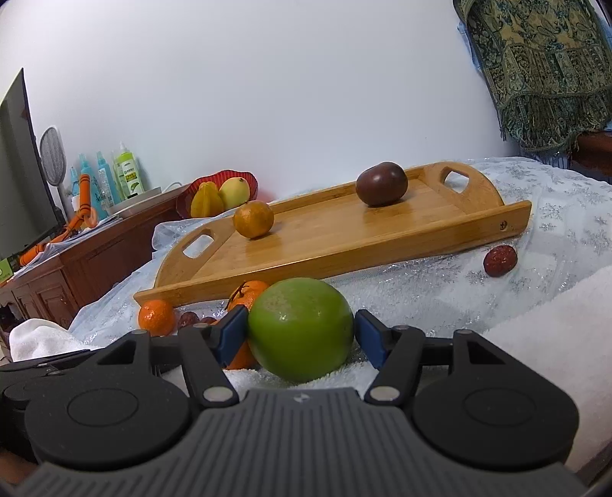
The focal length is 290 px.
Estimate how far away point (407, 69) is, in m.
0.621
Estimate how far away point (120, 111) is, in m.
0.802
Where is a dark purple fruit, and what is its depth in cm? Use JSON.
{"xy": [383, 183], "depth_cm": 31.7}
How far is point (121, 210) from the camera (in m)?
0.573
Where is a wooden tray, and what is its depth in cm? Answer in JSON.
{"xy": [324, 233], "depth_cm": 31.1}
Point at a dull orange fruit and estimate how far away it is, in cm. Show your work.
Location: (253, 218)
Edges: (235, 228), (272, 210)
Size in pixels = √((272 - 235)² + (228 - 210)²) = 41 px
Actual size ≈ 5.2 cm
Distance from the camera = focal length · actual size / size in pixels = 290 · 5.2 / 41 = 36.8 cm
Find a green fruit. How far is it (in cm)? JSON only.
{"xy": [300, 321], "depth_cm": 11.6}
